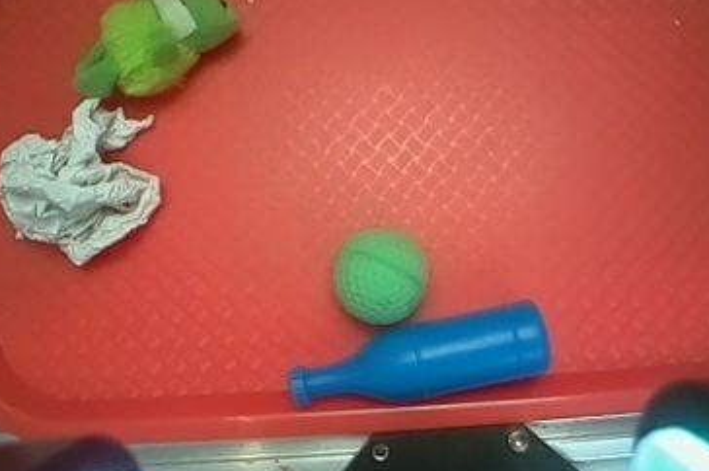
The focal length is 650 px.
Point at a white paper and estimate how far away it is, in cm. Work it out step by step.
Location: (78, 187)
Edge pixels: (60, 136), (122, 240)
Span in the image = √((122 - 60)² + (240 - 136)²) = 121 px
Actual span ≈ 5.5 cm
Distance = focal length · actual span / span in the image = 650 · 5.5 / 121 = 29.5 cm
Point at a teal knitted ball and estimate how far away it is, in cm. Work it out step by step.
Location: (382, 275)
Edge pixels: (380, 230), (380, 326)
Span in the image = 326 - 230 = 96 px
Actual span ≈ 4.1 cm
Distance = focal length · actual span / span in the image = 650 · 4.1 / 96 = 27.8 cm
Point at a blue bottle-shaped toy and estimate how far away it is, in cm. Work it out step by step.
Location: (425, 355)
Edge pixels: (291, 387), (547, 336)
Span in the image = √((547 - 291)² + (387 - 336)²) = 261 px
Actual span ≈ 11.0 cm
Distance = focal length · actual span / span in the image = 650 · 11.0 / 261 = 27.4 cm
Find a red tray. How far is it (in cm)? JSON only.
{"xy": [595, 8], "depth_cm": 30.4}
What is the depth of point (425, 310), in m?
0.29
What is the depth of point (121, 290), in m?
0.29
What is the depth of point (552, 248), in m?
0.29
